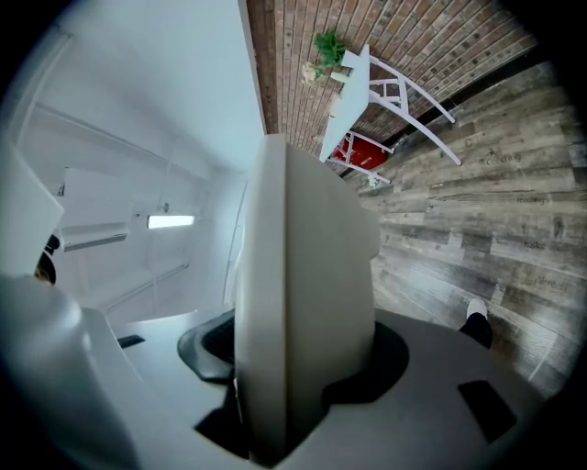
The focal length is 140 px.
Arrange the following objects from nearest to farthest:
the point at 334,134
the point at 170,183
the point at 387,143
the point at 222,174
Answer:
the point at 334,134, the point at 387,143, the point at 170,183, the point at 222,174

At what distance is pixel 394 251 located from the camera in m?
0.95

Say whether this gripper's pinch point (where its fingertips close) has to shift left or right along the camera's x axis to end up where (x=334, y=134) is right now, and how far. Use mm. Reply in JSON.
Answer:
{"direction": "right", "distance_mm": 283}

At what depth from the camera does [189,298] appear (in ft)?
11.19

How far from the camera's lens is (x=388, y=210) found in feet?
3.69

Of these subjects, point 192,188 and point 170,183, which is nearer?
point 170,183

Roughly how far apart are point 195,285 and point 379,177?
4792 mm

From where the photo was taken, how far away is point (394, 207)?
3.419ft

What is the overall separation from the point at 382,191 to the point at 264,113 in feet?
5.11

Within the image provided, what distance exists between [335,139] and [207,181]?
12.138ft

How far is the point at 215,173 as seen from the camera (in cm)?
335.5

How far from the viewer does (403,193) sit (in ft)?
3.15

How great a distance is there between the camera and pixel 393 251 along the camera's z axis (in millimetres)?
960

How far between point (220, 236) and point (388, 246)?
12.001 feet

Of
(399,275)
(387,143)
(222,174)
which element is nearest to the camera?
(399,275)

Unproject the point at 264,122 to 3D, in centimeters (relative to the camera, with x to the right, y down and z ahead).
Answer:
(-31.5, -128.5, 135.1)

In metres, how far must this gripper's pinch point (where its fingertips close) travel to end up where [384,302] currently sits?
1.20

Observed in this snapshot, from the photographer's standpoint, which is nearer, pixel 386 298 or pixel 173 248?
pixel 386 298

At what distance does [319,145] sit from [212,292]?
4362mm

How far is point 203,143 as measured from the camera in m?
1.96

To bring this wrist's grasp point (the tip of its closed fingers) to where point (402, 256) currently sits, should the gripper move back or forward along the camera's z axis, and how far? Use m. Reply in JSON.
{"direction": "forward", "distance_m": 0.756}

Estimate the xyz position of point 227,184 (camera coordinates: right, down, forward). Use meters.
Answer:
(-1.712, -1.265, 3.410)

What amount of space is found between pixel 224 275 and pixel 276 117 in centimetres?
374.9

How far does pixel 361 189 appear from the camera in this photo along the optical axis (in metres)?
1.70

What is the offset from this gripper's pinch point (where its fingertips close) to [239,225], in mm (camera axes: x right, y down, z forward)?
(-1350, -225, 3377)

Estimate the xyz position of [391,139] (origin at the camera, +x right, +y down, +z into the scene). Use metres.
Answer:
(1.036, -0.956, 1.085)

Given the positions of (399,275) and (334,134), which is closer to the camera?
(334,134)
